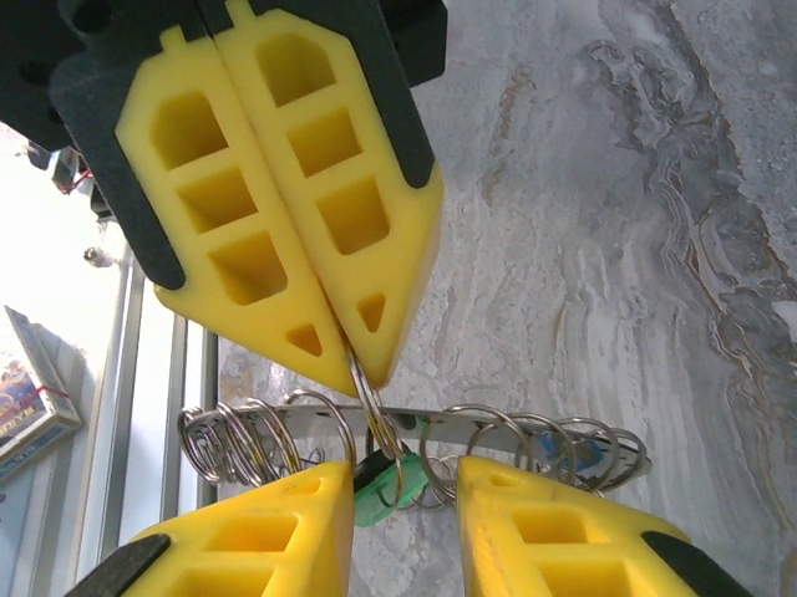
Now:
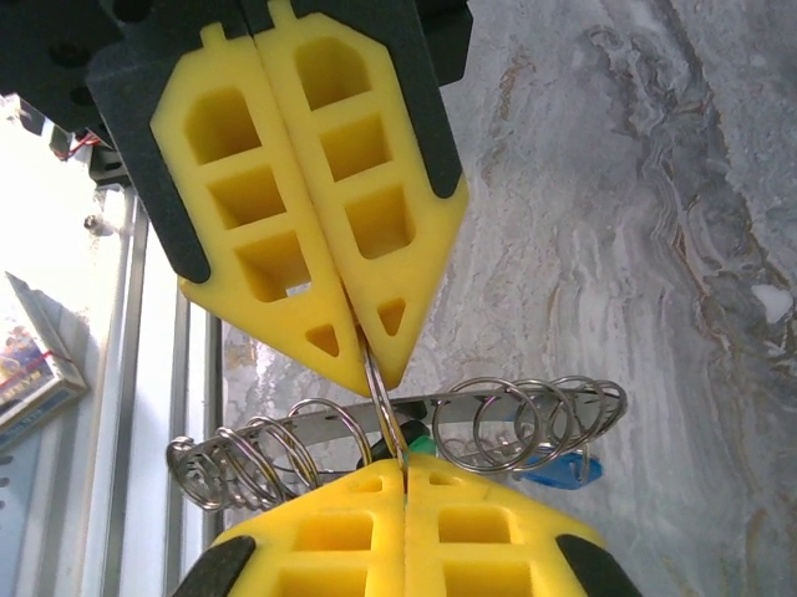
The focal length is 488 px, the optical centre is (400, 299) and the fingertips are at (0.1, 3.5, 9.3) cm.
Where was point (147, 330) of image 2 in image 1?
[144, 361]
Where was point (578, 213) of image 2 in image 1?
[583, 231]
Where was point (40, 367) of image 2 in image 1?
[33, 402]
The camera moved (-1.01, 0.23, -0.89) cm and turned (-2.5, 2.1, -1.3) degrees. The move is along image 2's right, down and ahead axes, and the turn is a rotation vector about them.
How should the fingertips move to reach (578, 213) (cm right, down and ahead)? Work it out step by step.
In image 1: (583, 231)
Lens distortion: small
Corrected for the turn = (583, 231) rotated by (2.5, -2.1, 1.3) degrees = (566, 214)
Disparity in x = 566 - 578 = -12 px
Pixels from centre = 566 - 400 = 166 px
Depth = (focal length · move right - pixels from centre · move ahead) / disparity = (488 · (-1.01) - 166 · (-0.89)) / (-12) = (-492.88 - (-147.74)) / (-12) = -345.14 / (-12) = 28.8 cm
Right of the camera = (x - centre x) · depth / focal length = (578 - 400) · 28.8 / 488 = 10.5 cm
Down from the camera = (y - centre y) · depth / focal length = (213 - 299) · 28.8 / 488 = -5.1 cm
Offset = (right, down, depth) - fingertips = (10.5, -5.1, 28.8) - (0.1, 3.5, 9.3) = (10.4, -8.6, 19.5) cm
Between the fingers? no
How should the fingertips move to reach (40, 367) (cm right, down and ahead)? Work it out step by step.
In image 1: (33, 402)
Lens distortion: small
Corrected for the turn = (33, 402) rotated by (2.5, -2.1, 1.3) degrees = (5, 374)
Disparity in x = 5 - 40 = -35 px
Pixels from centre = 5 - 400 = -395 px
Depth = (focal length · move right - pixels from centre · move ahead) / disparity = (488 · (-1.01) - (-395) · (-0.89)) / (-35) = (-492.88 - 351.55) / (-35) = -844.43 / (-35) = 24.1 cm
Right of the camera ≈ -18.0 cm
Down from the camera ≈ 3.4 cm
Offset = (right, down, depth) - fingertips = (-18.0, 3.4, 24.1) - (0.1, 3.5, 9.3) = (-18.1, -0.1, 14.8) cm
Between the fingers? no
